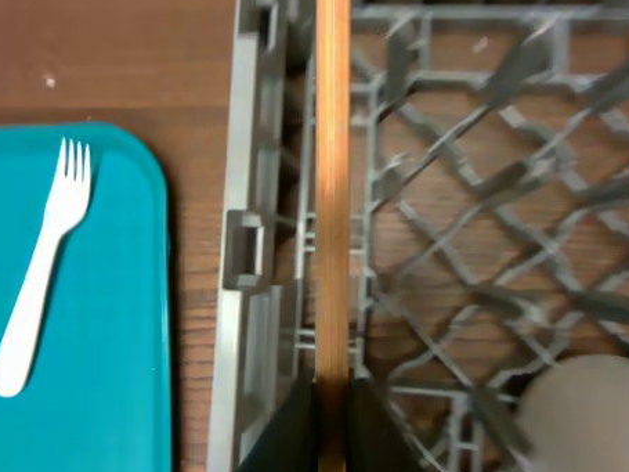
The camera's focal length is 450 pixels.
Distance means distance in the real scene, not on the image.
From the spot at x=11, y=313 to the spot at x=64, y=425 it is 7.8 cm.
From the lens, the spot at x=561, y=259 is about 23.7 cm away.
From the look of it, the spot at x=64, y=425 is 28.0 cm from the camera.
